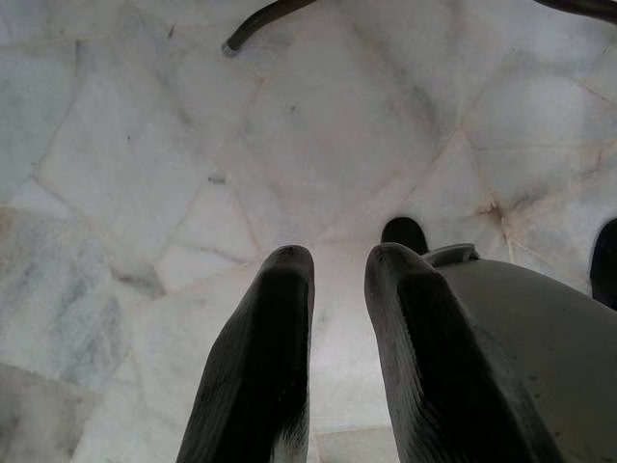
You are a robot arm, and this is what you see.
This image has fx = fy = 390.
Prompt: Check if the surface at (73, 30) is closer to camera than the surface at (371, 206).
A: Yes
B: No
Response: B

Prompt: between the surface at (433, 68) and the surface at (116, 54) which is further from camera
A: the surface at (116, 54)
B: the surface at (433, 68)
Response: A

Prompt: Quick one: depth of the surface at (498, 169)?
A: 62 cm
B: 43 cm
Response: A

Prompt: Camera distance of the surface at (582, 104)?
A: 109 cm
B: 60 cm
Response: B

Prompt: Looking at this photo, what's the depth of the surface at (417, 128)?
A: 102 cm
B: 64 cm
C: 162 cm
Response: B

